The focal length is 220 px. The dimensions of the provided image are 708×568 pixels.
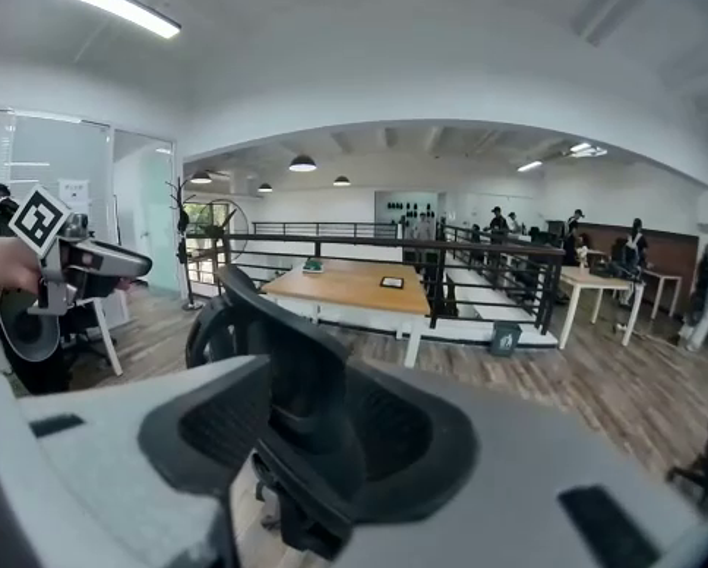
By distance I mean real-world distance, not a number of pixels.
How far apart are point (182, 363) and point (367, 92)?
120.89 inches

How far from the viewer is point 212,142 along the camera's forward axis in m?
2.06

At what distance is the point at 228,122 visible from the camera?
1960 mm

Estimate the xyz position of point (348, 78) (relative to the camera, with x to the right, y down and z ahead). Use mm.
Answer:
(41, -2059, 1684)

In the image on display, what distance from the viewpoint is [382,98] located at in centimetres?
172.0

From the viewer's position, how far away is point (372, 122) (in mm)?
1803

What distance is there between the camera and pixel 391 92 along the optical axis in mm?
1692

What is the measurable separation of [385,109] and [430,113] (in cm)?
43.4

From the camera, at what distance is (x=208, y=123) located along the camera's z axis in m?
2.00

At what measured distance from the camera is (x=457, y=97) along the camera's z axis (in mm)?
1623

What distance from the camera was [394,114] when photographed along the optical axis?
1.75 meters

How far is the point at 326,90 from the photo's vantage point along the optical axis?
5.721ft

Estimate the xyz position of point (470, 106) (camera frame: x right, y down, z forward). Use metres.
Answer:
(1.184, -1.604, 1.627)

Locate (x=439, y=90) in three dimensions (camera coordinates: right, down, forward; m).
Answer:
(0.914, -1.794, 1.626)
